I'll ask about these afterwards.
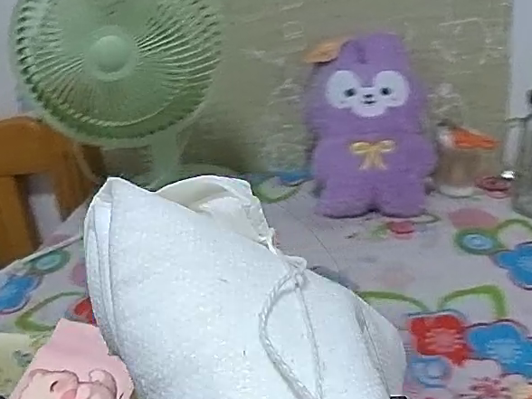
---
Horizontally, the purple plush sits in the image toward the right.
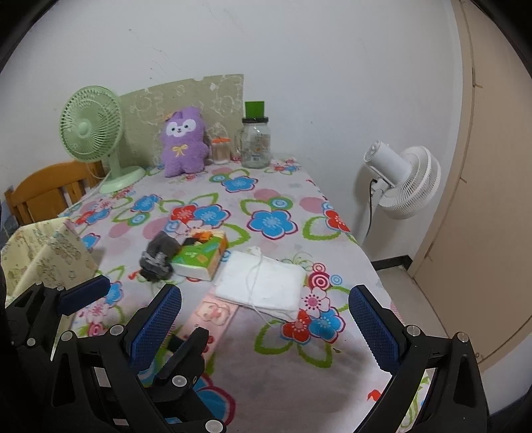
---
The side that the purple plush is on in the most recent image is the left.
